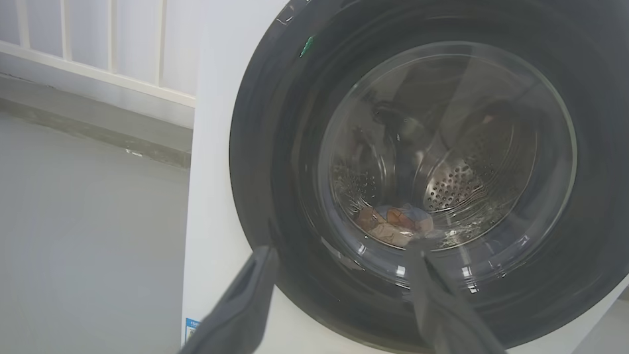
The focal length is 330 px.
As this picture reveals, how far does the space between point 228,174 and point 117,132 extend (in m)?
1.009

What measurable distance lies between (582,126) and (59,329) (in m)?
0.843

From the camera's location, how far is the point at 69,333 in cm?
57.7

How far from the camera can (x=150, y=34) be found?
3.847 ft

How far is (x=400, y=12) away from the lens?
0.301 meters

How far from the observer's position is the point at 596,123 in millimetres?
296

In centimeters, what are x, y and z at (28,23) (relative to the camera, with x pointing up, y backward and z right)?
(52.5, -123.1, -97.6)

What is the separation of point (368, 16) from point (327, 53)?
0.048m

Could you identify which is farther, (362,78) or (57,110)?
(57,110)

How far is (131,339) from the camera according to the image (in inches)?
23.07

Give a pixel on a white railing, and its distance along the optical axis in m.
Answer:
(57,61), 1.261 m

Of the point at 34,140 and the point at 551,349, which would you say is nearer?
the point at 551,349

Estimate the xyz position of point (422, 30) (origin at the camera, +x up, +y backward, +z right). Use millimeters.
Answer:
(137, -309, 102)

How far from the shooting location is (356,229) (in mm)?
446

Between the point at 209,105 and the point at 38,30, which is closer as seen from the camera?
the point at 209,105

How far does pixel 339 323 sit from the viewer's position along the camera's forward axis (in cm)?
40.8

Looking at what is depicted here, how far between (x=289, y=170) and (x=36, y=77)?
1491 mm

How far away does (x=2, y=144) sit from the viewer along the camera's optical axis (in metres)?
1.133
